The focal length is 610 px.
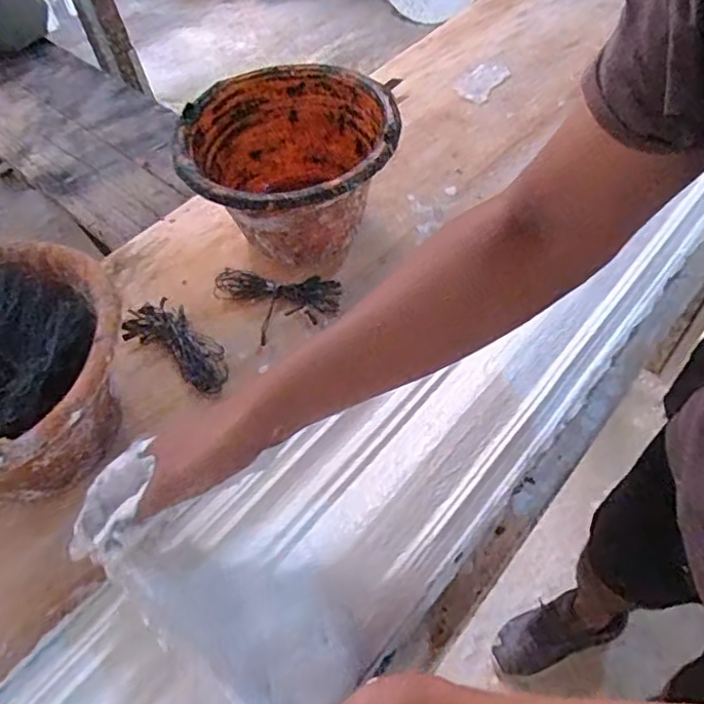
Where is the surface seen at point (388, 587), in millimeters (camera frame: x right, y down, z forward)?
(27, 177, 487)

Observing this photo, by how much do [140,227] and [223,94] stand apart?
0.575m

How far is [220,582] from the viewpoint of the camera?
1.618 feet

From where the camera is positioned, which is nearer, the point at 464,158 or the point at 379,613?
the point at 379,613

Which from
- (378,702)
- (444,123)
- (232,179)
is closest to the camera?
(378,702)

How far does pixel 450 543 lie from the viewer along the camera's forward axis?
1.670ft

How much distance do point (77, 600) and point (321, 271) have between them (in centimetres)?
44.2

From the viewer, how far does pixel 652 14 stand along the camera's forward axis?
267mm

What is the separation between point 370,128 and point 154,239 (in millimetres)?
332

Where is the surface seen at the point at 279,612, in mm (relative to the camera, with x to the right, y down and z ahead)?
(-54, 191, 477)

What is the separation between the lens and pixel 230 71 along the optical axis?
2.533 metres

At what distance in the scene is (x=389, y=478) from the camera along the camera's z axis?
0.531m

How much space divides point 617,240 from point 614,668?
109.4 cm

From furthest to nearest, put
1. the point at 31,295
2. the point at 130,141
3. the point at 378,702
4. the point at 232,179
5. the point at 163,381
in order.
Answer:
the point at 130,141 > the point at 232,179 > the point at 163,381 > the point at 31,295 > the point at 378,702

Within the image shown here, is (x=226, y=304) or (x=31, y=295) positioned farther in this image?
(x=226, y=304)

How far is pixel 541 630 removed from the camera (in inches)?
48.05

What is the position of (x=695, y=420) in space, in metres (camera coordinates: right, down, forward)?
(0.305, 0.058, 0.552)

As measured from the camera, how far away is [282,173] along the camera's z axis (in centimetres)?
82.7

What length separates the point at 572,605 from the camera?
47.92 inches

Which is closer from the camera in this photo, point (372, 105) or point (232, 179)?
point (372, 105)

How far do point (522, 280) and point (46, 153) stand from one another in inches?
52.37

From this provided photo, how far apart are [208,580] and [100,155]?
3.810 feet

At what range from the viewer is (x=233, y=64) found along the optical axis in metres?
2.540
